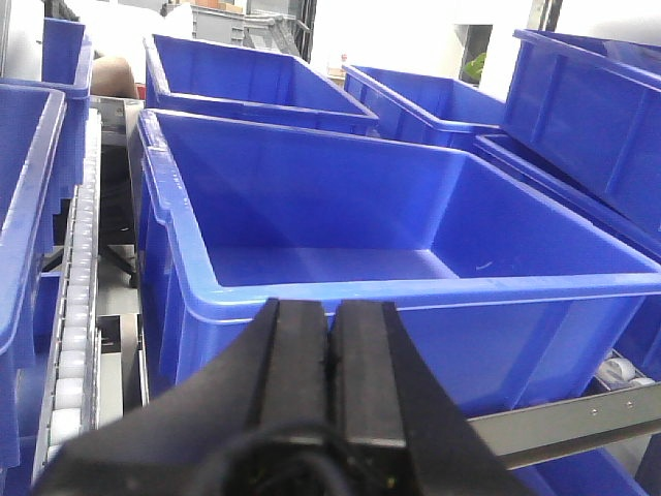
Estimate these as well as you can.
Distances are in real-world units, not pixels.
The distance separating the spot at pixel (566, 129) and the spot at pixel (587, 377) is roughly 40.6 centimetres.
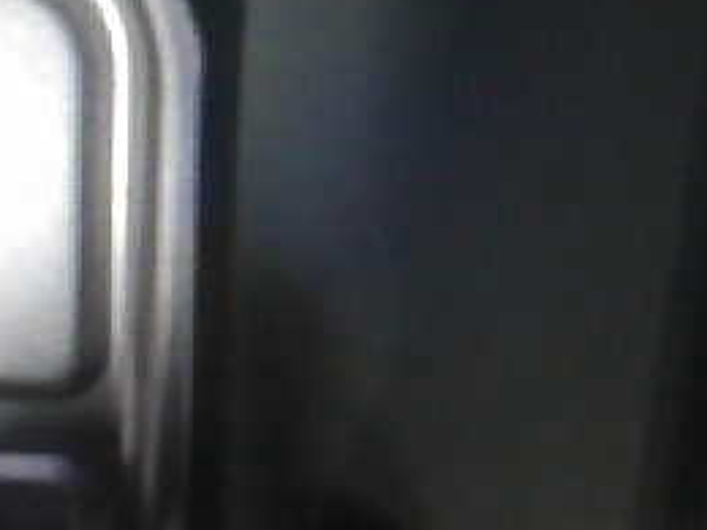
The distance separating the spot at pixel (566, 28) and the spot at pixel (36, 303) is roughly 4.8 centimetres.
